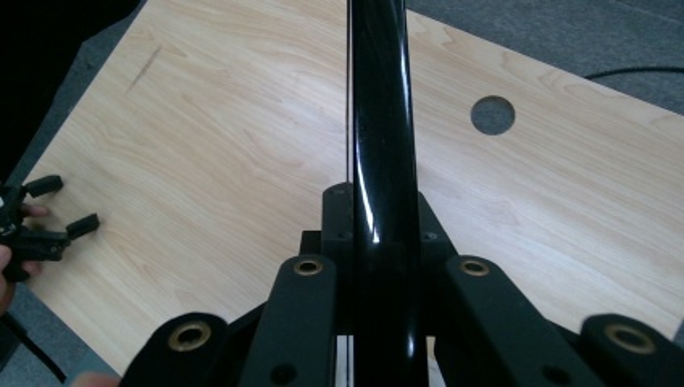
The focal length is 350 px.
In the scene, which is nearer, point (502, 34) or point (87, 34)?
point (502, 34)

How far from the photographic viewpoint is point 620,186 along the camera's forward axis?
371 millimetres

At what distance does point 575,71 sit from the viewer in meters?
1.05

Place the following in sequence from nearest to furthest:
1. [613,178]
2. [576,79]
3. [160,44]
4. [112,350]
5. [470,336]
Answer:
1. [470,336]
2. [613,178]
3. [576,79]
4. [112,350]
5. [160,44]

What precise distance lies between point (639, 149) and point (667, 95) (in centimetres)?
90.5

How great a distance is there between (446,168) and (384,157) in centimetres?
34.9

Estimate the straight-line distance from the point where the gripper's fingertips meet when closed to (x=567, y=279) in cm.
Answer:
35.0

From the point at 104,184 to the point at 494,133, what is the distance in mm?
537

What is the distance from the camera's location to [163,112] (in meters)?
0.51

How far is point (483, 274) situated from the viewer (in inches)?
2.88

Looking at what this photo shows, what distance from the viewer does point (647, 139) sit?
0.38 metres

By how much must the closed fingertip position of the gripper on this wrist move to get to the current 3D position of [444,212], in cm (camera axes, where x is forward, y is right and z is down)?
(29.0, 11.1, 1.2)

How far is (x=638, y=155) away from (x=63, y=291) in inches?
29.00

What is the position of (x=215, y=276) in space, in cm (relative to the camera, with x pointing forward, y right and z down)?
(44.3, -15.8, 10.4)

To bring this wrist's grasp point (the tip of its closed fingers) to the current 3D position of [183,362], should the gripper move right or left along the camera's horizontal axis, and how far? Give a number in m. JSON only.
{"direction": "left", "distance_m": 0.033}

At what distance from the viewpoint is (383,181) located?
0.267 feet

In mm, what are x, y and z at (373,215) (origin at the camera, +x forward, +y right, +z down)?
(80, 8, 5)

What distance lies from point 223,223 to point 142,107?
22.9cm

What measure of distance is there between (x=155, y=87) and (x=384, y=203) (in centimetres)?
54.9

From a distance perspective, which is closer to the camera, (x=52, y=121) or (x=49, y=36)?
(x=49, y=36)

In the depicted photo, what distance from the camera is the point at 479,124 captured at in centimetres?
41.4

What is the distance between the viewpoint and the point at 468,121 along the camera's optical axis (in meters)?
0.42

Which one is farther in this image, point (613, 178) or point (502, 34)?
point (502, 34)

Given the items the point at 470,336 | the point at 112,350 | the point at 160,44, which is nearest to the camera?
the point at 470,336

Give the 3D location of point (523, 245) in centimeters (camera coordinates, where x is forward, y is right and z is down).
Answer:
(37.9, 19.9, 5.6)

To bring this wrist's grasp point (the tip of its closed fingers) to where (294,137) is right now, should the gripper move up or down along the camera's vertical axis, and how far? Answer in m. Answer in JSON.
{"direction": "up", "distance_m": 0.082}

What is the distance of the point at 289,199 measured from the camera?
44.4 cm
